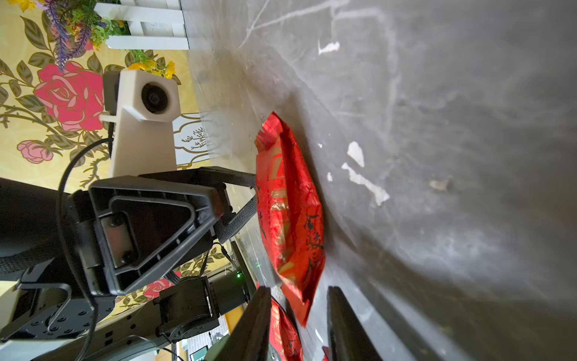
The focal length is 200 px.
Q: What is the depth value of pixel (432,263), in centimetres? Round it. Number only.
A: 6
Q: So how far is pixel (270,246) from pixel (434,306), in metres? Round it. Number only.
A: 0.07
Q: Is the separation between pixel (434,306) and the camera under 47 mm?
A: no
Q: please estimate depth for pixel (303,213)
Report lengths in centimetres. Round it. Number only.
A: 11
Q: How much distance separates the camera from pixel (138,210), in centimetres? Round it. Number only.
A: 13
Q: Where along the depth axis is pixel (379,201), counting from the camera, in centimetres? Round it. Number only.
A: 8
